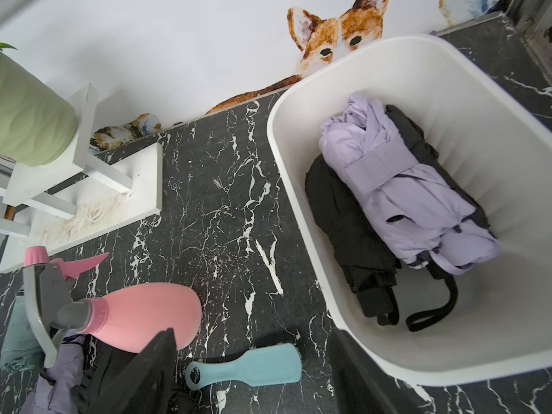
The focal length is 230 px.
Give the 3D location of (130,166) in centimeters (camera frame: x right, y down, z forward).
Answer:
(-31.4, -8.1, 46.8)

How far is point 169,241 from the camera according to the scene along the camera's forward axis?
388 mm

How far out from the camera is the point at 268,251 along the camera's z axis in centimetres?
33.2

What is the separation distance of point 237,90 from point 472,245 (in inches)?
17.09

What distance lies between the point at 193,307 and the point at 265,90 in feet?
1.293

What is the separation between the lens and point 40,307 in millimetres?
168

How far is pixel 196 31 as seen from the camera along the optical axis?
0.369 metres

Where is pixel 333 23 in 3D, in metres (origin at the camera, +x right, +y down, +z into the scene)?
(0.089, -0.274, 0.386)

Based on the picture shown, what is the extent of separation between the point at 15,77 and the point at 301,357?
1.448ft

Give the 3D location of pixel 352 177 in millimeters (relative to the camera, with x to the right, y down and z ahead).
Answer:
(69, -25, 223)

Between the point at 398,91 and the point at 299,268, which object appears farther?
the point at 299,268

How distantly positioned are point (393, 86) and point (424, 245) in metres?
0.161

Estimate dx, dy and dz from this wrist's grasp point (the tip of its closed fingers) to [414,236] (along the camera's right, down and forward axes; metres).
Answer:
(0.115, -0.031, 0.098)

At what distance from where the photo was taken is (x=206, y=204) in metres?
0.394

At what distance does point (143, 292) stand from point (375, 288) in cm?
25.2

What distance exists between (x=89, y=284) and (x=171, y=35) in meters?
0.443

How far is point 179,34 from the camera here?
0.368m

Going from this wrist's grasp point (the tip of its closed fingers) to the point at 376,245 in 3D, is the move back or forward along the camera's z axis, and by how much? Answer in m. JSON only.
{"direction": "forward", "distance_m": 0.139}

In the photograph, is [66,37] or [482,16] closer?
[66,37]

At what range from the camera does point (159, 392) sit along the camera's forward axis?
0.238ft

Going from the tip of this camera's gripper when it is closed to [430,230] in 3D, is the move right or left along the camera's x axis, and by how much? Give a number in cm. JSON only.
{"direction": "right", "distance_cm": 12.5}

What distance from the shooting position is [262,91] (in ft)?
1.547

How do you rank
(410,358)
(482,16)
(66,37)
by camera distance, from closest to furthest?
(410,358), (66,37), (482,16)

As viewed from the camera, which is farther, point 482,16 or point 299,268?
point 482,16

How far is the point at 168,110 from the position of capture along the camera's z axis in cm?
49.2

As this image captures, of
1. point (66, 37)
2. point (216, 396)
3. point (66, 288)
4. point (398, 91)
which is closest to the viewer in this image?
point (66, 288)

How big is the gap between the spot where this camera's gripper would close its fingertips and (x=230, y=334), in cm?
24.4
